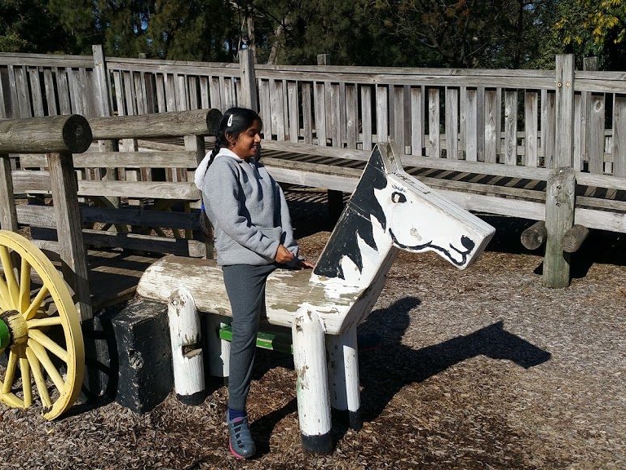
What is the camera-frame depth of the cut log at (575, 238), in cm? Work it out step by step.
Edges: (582, 225), (564, 252)
Physical span parallel to the image plane ≈ 27.2 cm
Apparent span = √((582 − 564)² + (252 − 225)²) = 32 px
Focal length ≈ 700 px
Depth = focal length × physical span ÷ apparent span = 700 × 27.2 ÷ 32 = 595.0 cm
